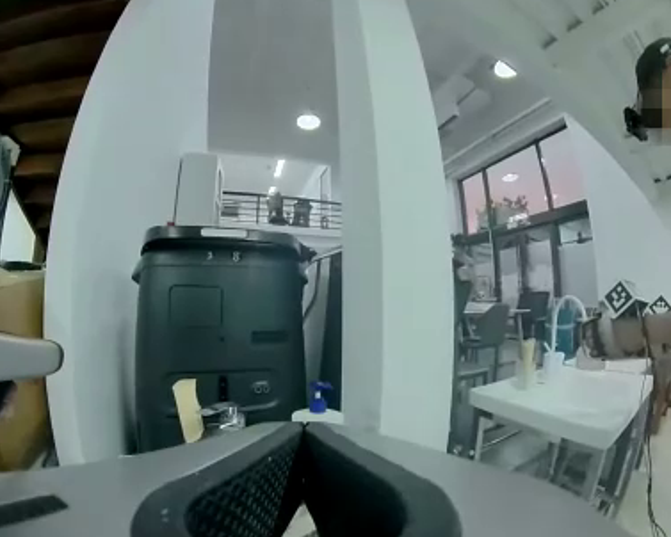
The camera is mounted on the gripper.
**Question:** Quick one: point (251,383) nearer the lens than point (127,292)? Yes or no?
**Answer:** Yes.

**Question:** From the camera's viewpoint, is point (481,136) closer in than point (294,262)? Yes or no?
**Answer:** No.

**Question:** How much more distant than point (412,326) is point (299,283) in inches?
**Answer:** 12.8 in.

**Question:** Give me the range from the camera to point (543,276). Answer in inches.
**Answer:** 180.9 in.

